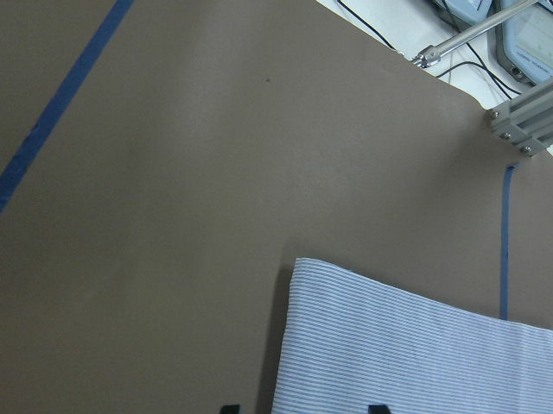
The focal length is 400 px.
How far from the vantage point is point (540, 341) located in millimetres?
373

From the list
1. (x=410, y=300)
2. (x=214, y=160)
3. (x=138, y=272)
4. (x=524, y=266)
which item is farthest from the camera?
(x=524, y=266)

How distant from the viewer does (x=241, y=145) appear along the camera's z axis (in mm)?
300

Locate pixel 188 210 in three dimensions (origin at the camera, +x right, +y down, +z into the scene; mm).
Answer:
(-59, 0, 268)

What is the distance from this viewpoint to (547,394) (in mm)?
356

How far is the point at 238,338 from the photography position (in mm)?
256

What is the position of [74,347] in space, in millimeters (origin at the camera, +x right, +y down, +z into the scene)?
(-109, 75, 217)

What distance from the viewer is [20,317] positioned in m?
0.210

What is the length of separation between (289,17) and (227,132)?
14.1 cm

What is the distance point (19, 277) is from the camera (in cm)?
21.5

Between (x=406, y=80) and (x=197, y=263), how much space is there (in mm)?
287

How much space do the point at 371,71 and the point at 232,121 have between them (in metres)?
0.165

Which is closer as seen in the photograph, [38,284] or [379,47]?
[38,284]

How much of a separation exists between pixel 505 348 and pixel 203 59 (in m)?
0.352

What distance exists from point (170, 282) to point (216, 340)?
46mm

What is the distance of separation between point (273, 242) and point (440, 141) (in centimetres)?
21.9

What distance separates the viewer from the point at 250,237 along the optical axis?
0.922 ft

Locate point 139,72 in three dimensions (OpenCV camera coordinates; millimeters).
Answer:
(-96, -96, 282)

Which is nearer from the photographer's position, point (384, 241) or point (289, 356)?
point (289, 356)

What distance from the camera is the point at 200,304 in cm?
25.2

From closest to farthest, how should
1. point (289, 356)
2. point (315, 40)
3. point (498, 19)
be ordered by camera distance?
point (289, 356) → point (315, 40) → point (498, 19)

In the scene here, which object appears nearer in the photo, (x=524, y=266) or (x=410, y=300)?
(x=410, y=300)

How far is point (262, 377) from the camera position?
25.6cm
